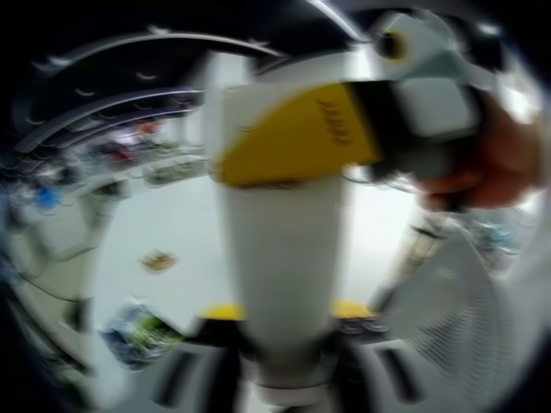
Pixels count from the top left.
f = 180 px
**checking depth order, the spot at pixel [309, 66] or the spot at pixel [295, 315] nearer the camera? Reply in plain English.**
Going with the spot at pixel [295, 315].

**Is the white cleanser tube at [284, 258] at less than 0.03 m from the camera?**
Nope.

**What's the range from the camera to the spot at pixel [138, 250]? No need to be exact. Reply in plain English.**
The depth is 0.36 m.

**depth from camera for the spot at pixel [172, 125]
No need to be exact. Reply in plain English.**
The spot at pixel [172, 125] sits about 4.24 m away.

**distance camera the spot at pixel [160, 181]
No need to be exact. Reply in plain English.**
Looks like 3.49 m.

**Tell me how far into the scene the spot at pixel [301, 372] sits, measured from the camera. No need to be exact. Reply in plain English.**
I'd say 0.07 m.

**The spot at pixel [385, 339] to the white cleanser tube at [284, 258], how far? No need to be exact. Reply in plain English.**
Approximately 0.06 m.

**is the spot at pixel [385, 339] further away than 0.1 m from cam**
Nope.

